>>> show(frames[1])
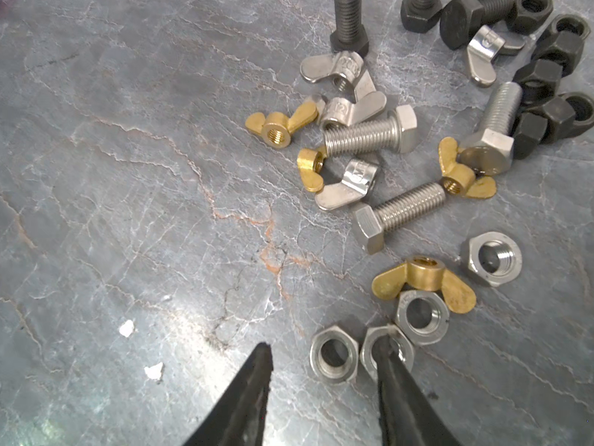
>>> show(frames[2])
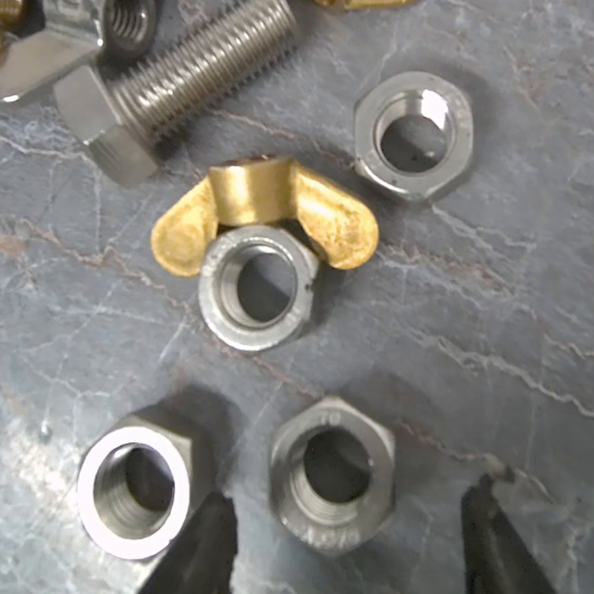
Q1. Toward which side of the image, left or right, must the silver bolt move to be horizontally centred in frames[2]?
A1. right

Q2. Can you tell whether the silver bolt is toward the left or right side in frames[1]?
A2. right

